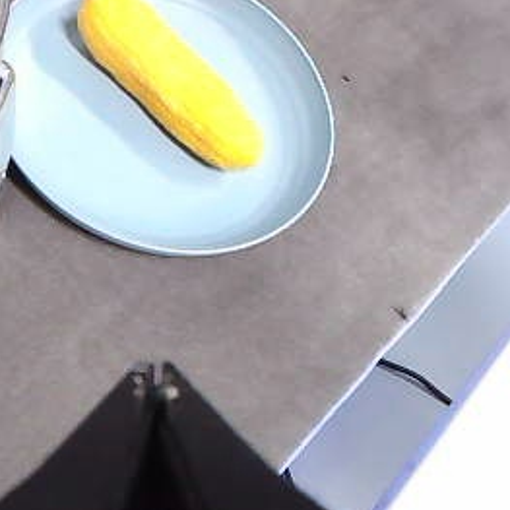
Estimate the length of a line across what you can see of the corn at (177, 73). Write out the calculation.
Physical span ≈ 4.3 cm
Opposite edges: (144, 107), (196, 55)
Span in pixels = √((196 - 144)² + (107 - 55)²) = 74 px
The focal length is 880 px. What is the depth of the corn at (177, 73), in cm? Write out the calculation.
Depth = focal length × physical span / span in pixels = 880 × 4.3 / 74 = 51.1 cm
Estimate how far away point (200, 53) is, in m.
0.528
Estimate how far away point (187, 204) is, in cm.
47.7
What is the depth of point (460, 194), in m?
0.537
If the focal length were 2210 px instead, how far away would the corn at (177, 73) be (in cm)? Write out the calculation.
Depth = focal length × physical span / span in pixels = 2210 × 4.3 / 74 = 128.4 cm
